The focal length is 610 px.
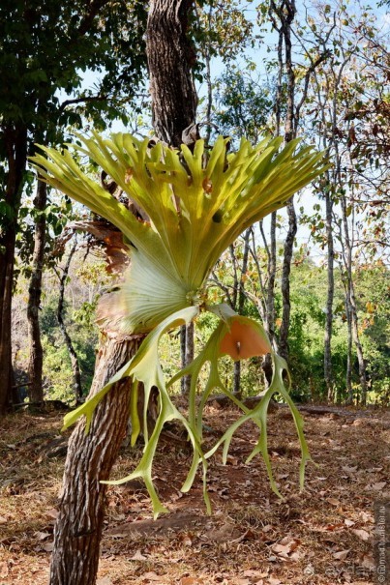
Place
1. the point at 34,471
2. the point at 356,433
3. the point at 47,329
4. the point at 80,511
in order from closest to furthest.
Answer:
the point at 80,511
the point at 34,471
the point at 356,433
the point at 47,329

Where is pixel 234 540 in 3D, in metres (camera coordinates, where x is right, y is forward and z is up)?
(0.20, 3.06, -1.25)

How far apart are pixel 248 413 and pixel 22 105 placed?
4.01 metres

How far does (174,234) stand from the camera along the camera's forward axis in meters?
1.33

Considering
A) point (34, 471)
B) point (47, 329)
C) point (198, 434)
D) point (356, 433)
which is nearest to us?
point (198, 434)

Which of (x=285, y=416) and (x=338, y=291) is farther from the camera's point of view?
(x=338, y=291)

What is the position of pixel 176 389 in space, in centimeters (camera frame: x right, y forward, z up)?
(-34, 1136, -181)

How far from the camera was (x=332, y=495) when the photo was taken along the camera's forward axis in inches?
143

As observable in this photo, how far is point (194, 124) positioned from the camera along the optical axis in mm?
1688

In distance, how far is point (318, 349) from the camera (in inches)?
484

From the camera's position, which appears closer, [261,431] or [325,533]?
[261,431]

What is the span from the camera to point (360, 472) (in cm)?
406

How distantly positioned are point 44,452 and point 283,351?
2.77 metres

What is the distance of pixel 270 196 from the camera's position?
135cm

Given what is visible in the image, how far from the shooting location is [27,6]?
16.9ft

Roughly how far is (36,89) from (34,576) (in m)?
3.60

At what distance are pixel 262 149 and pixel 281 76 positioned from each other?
18.7 feet

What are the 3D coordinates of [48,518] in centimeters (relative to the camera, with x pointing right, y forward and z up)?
(-80, 335, -125)

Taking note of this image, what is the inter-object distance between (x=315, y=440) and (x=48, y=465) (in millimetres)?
2077

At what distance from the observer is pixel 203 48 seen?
24.2ft

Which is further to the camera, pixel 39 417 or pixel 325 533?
pixel 39 417

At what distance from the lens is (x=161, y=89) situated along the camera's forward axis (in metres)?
1.77

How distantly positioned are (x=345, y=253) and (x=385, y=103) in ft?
7.57
